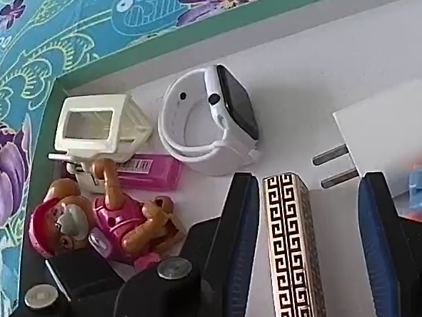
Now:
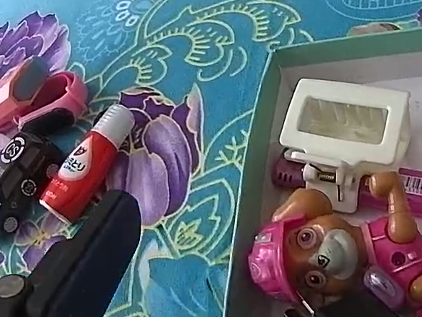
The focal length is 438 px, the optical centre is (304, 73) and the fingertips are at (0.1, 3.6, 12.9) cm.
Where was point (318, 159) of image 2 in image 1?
[72, 156]
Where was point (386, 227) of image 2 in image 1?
[104, 199]
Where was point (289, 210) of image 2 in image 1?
[49, 195]
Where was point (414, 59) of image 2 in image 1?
[156, 63]
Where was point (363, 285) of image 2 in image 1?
[88, 242]
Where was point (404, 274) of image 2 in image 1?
[116, 232]
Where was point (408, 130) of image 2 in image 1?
[145, 123]
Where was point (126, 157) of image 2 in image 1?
out of view
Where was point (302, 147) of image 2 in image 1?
[65, 150]
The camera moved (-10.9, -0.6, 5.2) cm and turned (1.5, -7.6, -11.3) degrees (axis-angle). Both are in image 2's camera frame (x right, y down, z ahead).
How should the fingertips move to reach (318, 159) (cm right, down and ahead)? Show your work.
In image 1: (72, 156)
Lens distortion: too large to triangulate
Depth ≈ 17.1 cm
Right of the camera = (x - centre x) × depth / focal length = (318 - 304) × 17.1 / 438 = 0.5 cm
Down from the camera = (y - centre y) × depth / focal length = (159 - 73) × 17.1 / 438 = 3.4 cm
Offset = (right, down, depth) - fingertips = (0.5, 3.4, 17.1) - (0.1, 3.6, 12.9) = (0.4, -0.2, 4.2) cm
Would the fingertips close on that exact spot? no
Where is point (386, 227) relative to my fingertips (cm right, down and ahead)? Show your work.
In image 1: (104, 199)
Lens distortion: too large to triangulate
Depth ≈ 14.5 cm
Right of the camera ≈ 2.9 cm
Down from the camera ≈ 5.4 cm
Offset = (right, down, depth) - fingertips = (2.9, 5.4, 14.5) - (0.1, 3.6, 12.9) = (2.8, 1.8, 1.6) cm
Would the fingertips close on that exact spot? no
